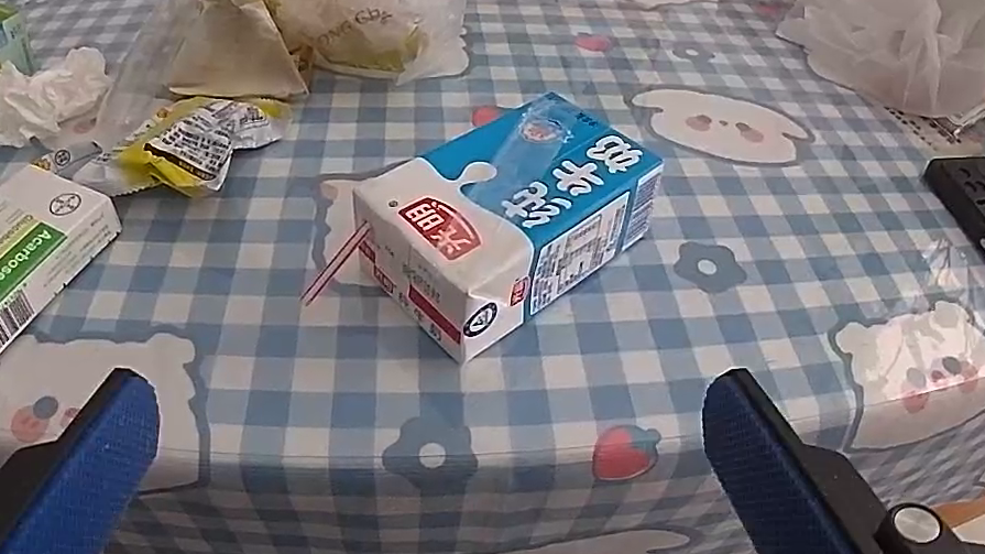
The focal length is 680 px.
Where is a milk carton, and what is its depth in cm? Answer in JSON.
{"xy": [478, 231], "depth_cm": 23.2}
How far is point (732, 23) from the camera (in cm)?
47.0
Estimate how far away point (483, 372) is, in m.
0.24
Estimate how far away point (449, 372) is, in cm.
23.5
